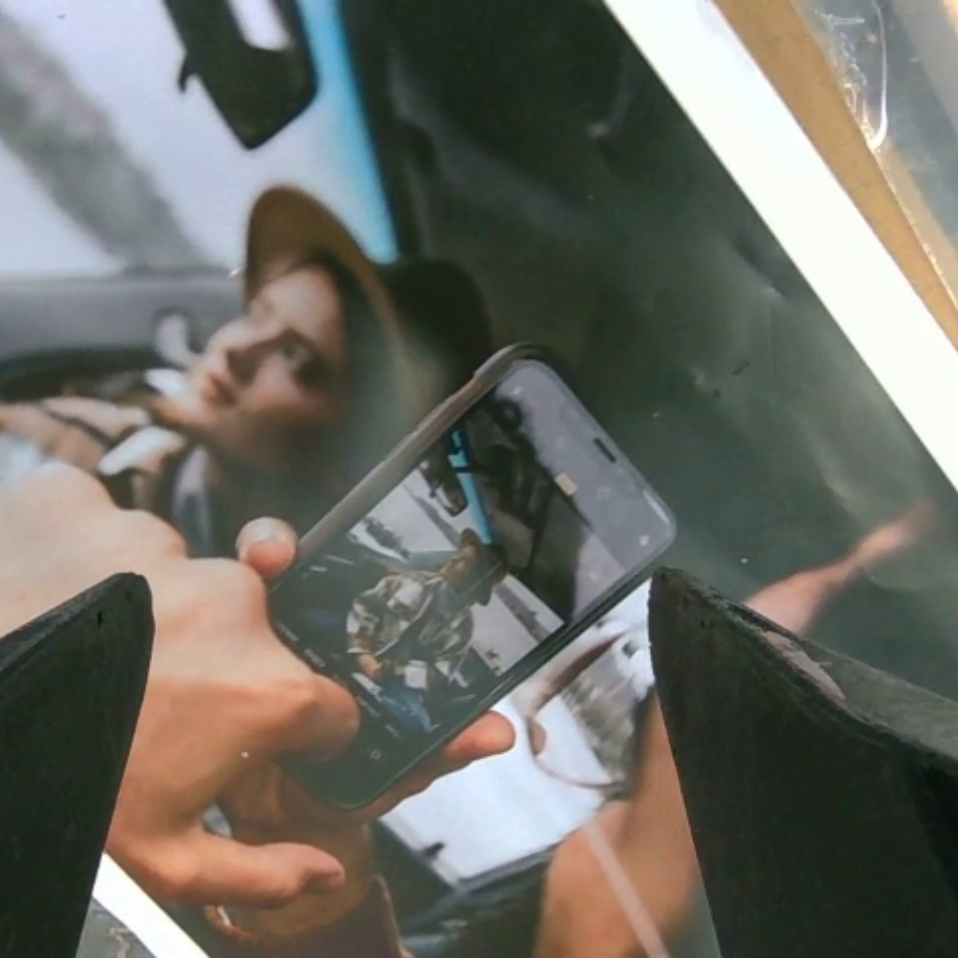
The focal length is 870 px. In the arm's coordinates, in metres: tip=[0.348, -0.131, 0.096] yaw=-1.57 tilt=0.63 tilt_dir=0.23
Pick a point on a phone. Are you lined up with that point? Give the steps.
Phone: at (501, 529)
Going straight down, the gripper lands at: (448, 472)
Offset right in the picture ≈ 0.014 m
Offset up in the picture ≈ -0.016 m
Picture right, in the arm's axes = (cos(yaw), sin(yaw)) = (cos(-1.57), sin(-1.57)) = (0.001, -1.000)
Picture up, in the arm's axes = (-sin(yaw), cos(yaw)) = (1.000, 0.001)
Move = offset right · picture right + offset up · picture up = 0.014 · (0.001, -1.000) + (-0.016) · (1.000, 0.001) = (-0.016, -0.014) m
New position = tip + move = (0.348, -0.131) + (-0.016, -0.014) = (0.332, -0.145) m
Length of the move = √((-0.016)² + (-0.014)²) = 0.021 m
Lined up (within 0.02 m)? 0.021 ≥ 0.02, so no
